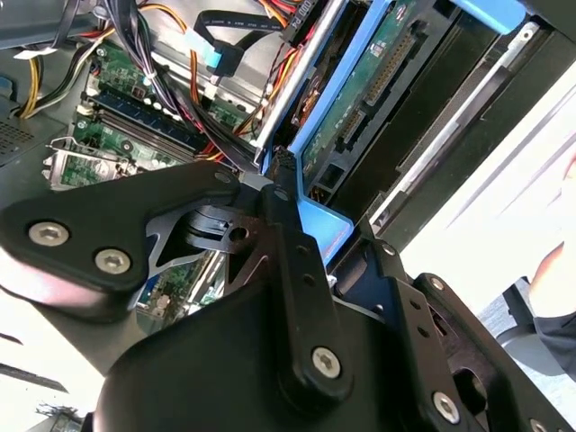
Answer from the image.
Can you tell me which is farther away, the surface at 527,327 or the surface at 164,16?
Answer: The surface at 527,327
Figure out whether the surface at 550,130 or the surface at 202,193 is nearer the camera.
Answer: The surface at 202,193
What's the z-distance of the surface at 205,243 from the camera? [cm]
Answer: 10.5 centimeters
